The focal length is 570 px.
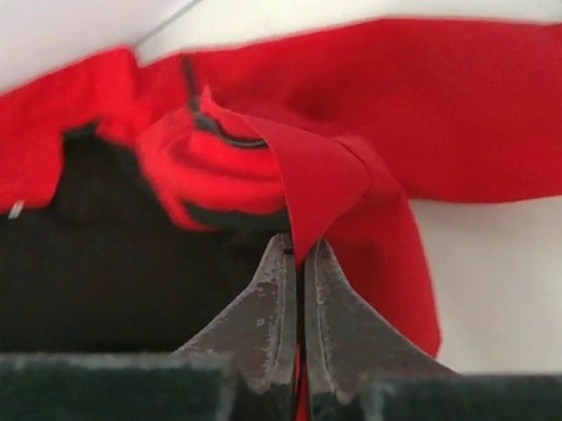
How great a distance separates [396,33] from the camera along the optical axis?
1.556 ft

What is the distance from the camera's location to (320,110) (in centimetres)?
48.6

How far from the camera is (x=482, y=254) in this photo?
1.302 feet

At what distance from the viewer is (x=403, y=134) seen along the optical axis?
44.0 cm

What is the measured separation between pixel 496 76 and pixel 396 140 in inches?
3.47

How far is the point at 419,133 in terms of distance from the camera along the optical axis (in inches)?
17.11

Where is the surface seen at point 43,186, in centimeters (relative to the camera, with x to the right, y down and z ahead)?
(-25.9, -2.7, 63.7)

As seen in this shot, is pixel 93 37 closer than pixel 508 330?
No

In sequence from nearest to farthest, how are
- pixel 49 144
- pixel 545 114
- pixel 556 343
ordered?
pixel 556 343
pixel 545 114
pixel 49 144

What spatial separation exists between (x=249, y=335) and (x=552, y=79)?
1.264 ft

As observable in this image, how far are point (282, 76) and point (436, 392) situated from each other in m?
0.500

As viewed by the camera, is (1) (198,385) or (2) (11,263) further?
(2) (11,263)

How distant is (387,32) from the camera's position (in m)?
0.479

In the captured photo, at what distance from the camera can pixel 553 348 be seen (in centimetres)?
35.5

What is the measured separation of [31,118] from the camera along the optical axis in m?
0.701

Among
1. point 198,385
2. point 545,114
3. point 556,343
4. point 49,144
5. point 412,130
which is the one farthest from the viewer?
point 49,144

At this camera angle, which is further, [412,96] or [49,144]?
[49,144]

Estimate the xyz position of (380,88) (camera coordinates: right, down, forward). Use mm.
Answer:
(83, -101, 468)

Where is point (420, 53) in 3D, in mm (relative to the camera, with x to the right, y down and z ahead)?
(114, -128, 457)

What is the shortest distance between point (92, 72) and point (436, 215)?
452 millimetres

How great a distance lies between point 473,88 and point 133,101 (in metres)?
0.359

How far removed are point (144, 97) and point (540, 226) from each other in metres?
0.415

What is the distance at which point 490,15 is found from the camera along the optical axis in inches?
18.31
